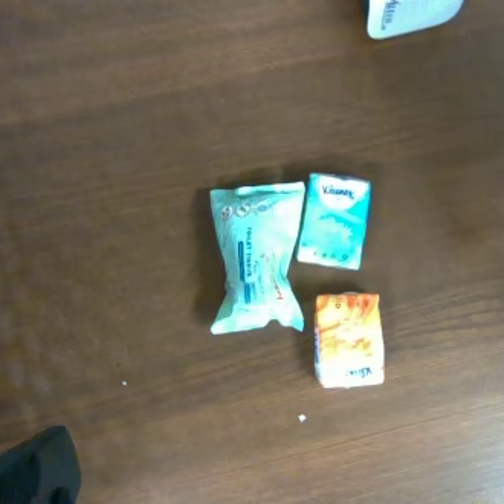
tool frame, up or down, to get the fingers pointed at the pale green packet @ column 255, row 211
Down.

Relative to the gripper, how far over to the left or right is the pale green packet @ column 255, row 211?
0.06 m left.

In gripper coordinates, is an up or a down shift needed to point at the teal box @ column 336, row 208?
Down.

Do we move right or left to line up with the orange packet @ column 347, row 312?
Right.

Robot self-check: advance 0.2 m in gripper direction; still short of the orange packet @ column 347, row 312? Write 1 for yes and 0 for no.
1

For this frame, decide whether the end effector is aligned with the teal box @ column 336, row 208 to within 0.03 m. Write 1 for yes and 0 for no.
0

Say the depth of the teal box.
0.41 m.

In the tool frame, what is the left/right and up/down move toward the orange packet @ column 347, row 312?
0.02 m right, 0.13 m down.

